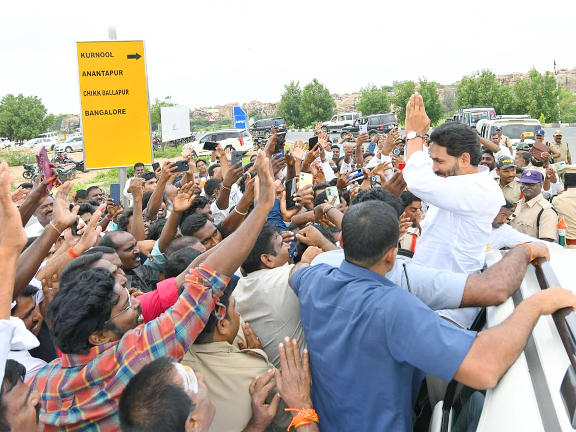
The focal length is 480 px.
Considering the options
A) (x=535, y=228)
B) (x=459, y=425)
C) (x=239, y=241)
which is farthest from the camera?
(x=535, y=228)

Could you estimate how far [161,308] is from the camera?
8.12 ft

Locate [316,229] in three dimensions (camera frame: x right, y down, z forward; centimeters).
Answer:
(17, 9, 301)

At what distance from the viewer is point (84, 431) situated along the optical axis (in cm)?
183

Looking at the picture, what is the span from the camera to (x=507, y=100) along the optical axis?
43531 millimetres

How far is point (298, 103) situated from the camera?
58.8m

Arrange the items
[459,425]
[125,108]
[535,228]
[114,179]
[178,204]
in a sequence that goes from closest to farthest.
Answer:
[459,425], [178,204], [535,228], [125,108], [114,179]

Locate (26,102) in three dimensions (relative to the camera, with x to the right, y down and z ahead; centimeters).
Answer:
(-2821, -1218, 5209)

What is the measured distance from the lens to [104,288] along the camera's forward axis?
199 cm

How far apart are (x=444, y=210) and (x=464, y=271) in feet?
1.19

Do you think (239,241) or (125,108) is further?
(125,108)

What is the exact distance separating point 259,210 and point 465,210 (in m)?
1.09

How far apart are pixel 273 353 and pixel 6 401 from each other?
1.17m

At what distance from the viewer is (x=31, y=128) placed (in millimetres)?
52500

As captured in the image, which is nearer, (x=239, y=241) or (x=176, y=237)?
(x=239, y=241)

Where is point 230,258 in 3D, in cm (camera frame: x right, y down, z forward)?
(-25, 18, 207)

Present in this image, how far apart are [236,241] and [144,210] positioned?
4426mm

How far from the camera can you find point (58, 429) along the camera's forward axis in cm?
186

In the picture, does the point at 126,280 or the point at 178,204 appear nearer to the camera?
the point at 126,280

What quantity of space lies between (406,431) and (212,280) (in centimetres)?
93

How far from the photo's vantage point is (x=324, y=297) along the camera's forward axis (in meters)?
1.89

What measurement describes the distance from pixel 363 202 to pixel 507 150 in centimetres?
946

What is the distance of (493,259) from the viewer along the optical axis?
8.71ft
